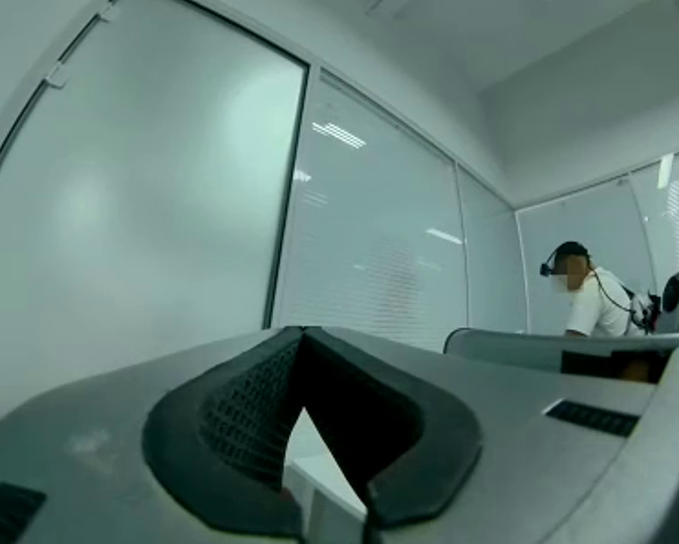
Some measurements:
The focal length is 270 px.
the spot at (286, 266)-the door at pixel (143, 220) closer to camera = the door at pixel (143, 220)
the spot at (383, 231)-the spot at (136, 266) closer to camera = the spot at (136, 266)
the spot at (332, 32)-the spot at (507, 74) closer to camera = the spot at (332, 32)
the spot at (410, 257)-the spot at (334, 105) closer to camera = the spot at (334, 105)
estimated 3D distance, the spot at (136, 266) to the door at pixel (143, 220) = 0.132 metres
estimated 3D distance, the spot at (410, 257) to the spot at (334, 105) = 0.846 metres
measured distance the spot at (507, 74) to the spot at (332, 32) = 2.524 metres
